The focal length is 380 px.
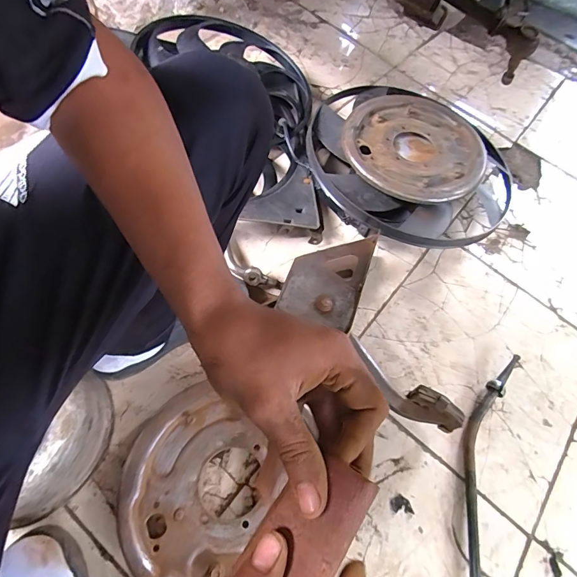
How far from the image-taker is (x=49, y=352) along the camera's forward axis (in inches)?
14.83

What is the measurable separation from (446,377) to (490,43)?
37.73 inches

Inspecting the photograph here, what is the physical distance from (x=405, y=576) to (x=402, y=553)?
0.089 ft

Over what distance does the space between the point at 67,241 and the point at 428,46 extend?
1.088 metres

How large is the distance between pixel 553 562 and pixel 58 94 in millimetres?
837

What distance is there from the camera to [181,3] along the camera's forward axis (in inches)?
38.76

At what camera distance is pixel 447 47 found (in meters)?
1.019

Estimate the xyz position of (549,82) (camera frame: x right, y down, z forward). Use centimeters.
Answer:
(70.8, -55.9, 95.6)

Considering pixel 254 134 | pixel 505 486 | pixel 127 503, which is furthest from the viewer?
pixel 505 486

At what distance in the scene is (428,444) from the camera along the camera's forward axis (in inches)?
25.15

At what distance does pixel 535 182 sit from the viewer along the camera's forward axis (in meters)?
0.853

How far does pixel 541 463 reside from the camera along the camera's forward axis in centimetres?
63.0

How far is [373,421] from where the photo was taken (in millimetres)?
226

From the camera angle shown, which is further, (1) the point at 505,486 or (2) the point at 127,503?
(1) the point at 505,486

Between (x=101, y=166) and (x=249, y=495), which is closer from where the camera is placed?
(x=101, y=166)

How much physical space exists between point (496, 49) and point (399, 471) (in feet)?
3.688

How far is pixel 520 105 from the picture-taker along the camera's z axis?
3.054 feet

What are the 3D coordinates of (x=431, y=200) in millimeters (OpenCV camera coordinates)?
(271, -167, 691)

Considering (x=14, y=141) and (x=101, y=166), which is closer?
(x=101, y=166)

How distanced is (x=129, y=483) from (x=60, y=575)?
0.111 meters

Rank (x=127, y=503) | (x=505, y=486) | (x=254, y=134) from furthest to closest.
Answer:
(x=505, y=486)
(x=127, y=503)
(x=254, y=134)

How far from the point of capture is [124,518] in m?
0.553

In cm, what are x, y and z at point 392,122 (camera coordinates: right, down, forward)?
(22.3, -35.6, 78.2)
